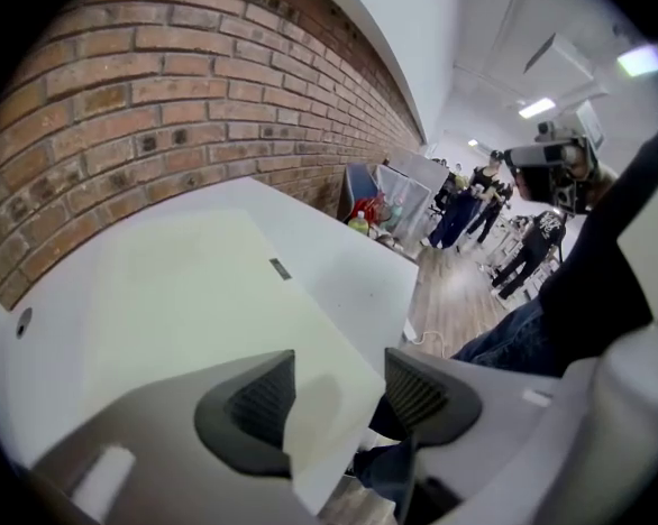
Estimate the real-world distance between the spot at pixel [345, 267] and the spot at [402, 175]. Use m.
About 1.631 meters.

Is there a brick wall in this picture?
Yes, there is.

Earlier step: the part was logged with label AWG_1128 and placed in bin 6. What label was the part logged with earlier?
The part was logged with label AWG_1128.

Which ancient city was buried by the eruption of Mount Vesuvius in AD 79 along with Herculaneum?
Pompeii was buried by that eruption along with Herculaneum.

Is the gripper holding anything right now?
No, its dark jaws are apart and nothing appears to be held between them.

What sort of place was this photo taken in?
It's an indoor room with a wood-look floor, white tabletops and bright ceiling lights.

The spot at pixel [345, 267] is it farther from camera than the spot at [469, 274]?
No.

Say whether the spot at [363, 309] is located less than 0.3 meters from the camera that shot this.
Yes.

